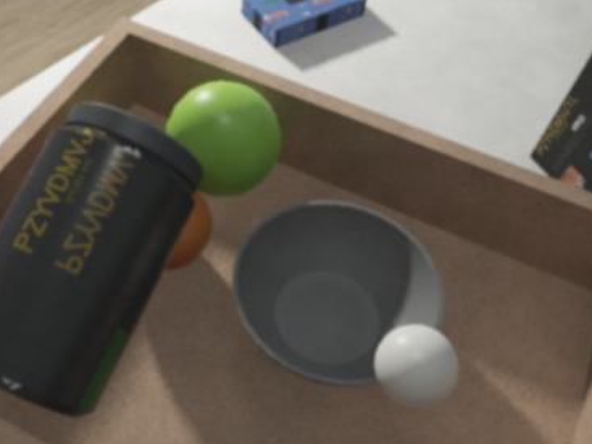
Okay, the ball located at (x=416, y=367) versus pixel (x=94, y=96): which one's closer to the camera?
The ball located at (x=416, y=367).

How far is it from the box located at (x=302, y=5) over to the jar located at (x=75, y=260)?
383 mm.

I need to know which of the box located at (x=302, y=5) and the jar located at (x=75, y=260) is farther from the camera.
The box.

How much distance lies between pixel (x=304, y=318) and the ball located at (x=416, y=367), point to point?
112 mm.

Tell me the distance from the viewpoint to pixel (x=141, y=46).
500 mm.

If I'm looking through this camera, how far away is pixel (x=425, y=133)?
471 mm.

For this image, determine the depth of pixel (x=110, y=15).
1620 mm.

